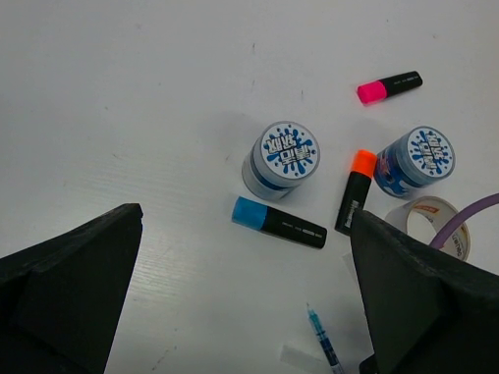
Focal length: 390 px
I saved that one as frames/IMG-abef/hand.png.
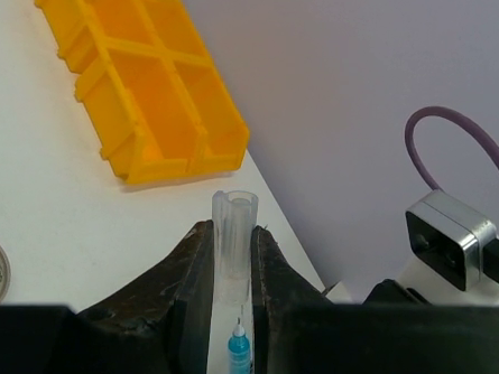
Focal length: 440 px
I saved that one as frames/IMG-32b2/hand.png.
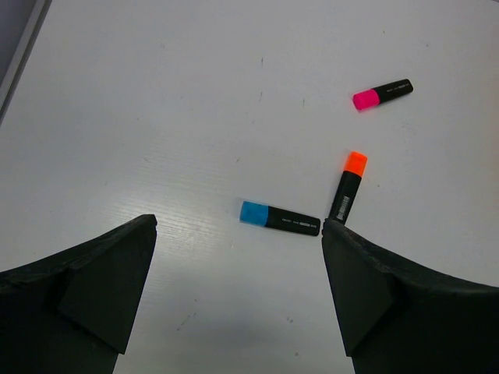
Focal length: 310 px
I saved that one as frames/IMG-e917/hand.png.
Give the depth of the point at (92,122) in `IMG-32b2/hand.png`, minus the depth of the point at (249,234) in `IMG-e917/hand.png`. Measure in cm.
18.9 centimeters
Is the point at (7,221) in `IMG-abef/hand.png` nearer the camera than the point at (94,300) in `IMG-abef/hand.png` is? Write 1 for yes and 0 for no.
0
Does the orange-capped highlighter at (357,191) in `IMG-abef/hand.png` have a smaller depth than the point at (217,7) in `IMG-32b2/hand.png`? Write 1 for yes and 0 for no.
1
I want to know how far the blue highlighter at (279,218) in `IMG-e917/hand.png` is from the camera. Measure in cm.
around 38.5 centimeters
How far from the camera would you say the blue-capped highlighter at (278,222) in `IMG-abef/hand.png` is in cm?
around 40.5 centimeters
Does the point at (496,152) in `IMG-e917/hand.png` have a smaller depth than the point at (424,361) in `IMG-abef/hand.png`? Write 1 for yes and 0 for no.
0
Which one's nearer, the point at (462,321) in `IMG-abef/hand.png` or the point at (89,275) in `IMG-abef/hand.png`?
the point at (462,321) in `IMG-abef/hand.png`
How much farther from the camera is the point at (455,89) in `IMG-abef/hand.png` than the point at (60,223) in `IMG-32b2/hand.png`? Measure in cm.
7.9 centimeters
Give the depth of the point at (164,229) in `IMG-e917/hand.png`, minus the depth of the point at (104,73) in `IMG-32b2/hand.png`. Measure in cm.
-17.1 centimeters
